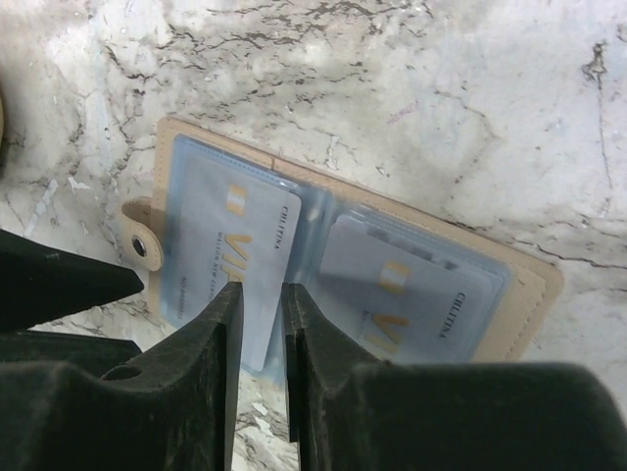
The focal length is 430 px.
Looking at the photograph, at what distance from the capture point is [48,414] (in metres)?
0.030

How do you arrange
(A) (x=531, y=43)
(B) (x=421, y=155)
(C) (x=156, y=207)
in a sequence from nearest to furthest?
1. (A) (x=531, y=43)
2. (B) (x=421, y=155)
3. (C) (x=156, y=207)

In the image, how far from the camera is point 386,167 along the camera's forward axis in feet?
0.469

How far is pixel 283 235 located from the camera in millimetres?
170

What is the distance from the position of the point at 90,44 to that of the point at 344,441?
211 millimetres

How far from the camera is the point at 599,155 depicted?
0.117 m

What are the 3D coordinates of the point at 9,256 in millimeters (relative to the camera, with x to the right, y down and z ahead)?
(-117, 8, 155)

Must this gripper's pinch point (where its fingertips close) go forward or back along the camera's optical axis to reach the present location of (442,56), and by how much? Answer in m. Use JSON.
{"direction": "back", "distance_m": 0.022}

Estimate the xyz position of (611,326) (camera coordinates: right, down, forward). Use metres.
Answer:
(0.086, 0.026, 0.128)

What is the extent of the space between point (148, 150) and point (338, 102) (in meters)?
0.096

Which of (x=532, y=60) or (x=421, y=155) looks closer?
(x=532, y=60)

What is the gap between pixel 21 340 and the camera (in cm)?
13.2

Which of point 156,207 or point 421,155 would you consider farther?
point 156,207

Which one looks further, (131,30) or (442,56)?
(131,30)

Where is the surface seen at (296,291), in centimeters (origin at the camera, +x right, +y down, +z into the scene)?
(-0.5, 1.7, 13.0)

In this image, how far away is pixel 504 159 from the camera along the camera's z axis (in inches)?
5.00

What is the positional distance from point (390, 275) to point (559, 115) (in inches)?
2.77

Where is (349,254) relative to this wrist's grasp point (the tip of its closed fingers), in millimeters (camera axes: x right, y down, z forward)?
(31, -12, 11)

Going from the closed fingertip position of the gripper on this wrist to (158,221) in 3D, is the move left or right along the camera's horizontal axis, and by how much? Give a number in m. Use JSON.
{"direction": "left", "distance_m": 0.058}

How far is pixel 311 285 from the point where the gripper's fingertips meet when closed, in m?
0.028

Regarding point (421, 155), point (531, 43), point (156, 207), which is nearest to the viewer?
point (531, 43)

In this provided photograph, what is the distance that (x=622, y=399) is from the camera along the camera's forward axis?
0.434 feet

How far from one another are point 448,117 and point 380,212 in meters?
0.037

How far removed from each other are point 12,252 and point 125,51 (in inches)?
3.78

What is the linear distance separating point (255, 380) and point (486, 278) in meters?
0.120

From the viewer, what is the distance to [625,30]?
10.7cm

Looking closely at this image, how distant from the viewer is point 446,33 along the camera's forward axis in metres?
0.124
